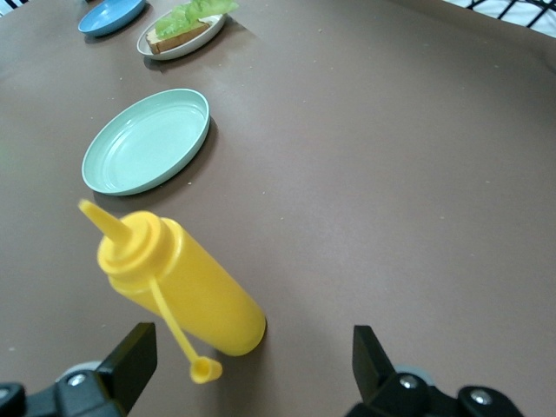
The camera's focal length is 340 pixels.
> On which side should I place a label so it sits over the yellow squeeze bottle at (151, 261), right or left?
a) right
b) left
b
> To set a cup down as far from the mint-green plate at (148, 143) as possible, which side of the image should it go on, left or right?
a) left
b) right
b
